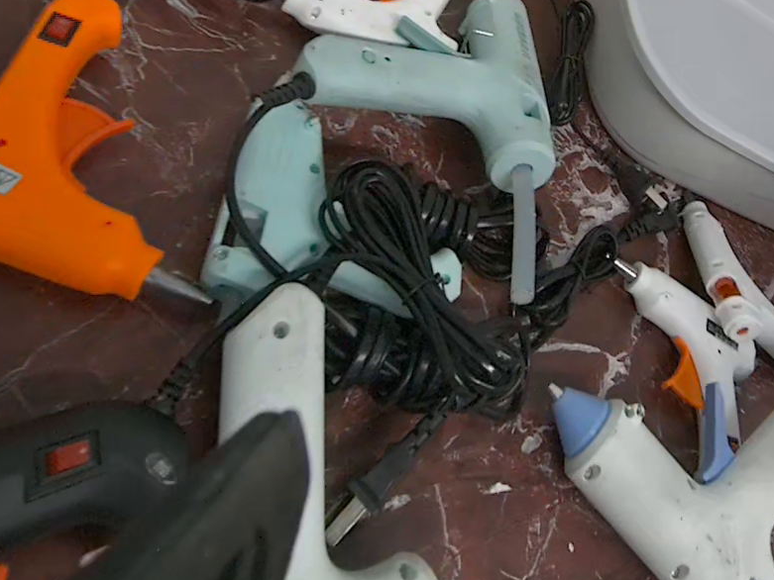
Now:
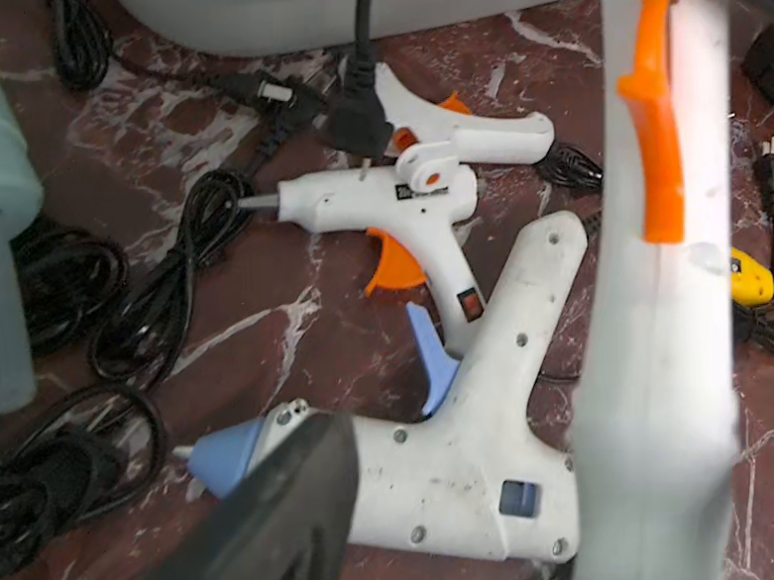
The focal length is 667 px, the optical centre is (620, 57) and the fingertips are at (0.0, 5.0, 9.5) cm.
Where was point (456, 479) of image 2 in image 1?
[723, 548]
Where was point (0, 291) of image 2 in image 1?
[527, 226]
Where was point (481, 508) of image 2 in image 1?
out of view
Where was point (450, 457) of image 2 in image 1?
[721, 527]
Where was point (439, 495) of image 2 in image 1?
[708, 552]
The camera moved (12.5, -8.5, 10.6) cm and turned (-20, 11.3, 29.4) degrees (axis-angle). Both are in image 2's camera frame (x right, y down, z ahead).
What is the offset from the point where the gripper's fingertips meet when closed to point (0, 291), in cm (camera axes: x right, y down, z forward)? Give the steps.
Match in image 1: (527, 226)
Lens distortion: small
Corrected for the turn = (527, 226) rotated by (20, -11.3, -29.4) degrees = (436, 58)
Disparity in x = 436 − 0 = 436 px
Pixels from centre = 436 − 620 = -184 px
Depth = (focal length × move right − pixels from centre × move ahead) ÷ disparity = (667 × 12.5 − (-184) × 10.6) ÷ 436 = (8337.5 − (-1950.4)) ÷ 436 = 10287.9 ÷ 436 = 23.6 cm
Right of the camera ≈ -22.0 cm
Down from the camera ≈ 7.8 cm
Offset = (right, down, depth) − fingertips = (-22.0, 7.8, 23.6) − (0.0, 5.0, 9.5) = (-22.0, 2.8, 14.1) cm
Between the fingers? no
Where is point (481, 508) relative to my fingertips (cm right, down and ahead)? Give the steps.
Match in image 1: out of view, so can't triangulate
Depth ≈ 27.8 cm
Right of the camera ≈ -5.8 cm
Down from the camera ≈ 17.6 cm
Offset = (right, down, depth) − fingertips = (-5.8, 17.6, 27.8) − (0.0, 5.0, 9.5) = (-5.8, 12.6, 18.3) cm
Between the fingers? no
